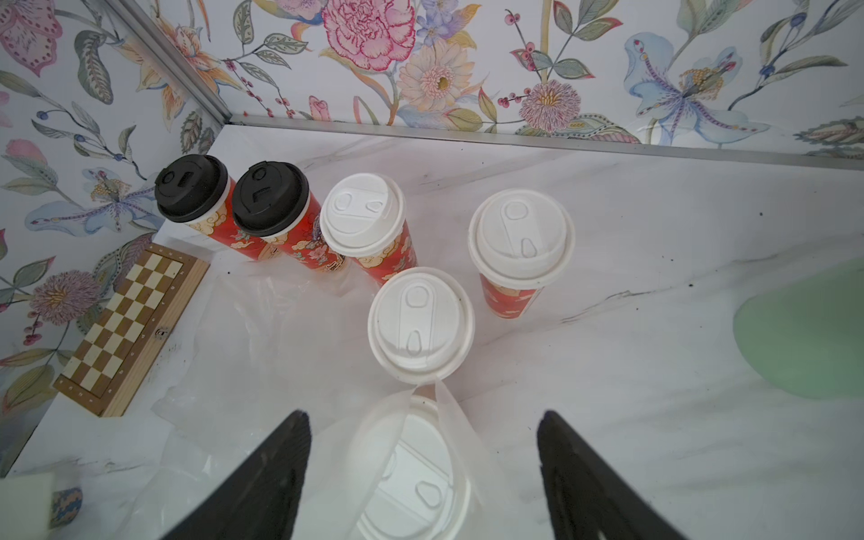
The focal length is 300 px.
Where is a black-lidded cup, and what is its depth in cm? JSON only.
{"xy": [191, 187], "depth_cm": 34.9}
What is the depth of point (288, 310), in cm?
46.5
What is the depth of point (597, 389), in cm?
35.2
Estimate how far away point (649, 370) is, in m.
0.35
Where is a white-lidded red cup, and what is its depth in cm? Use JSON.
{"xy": [361, 215], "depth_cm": 28.9}
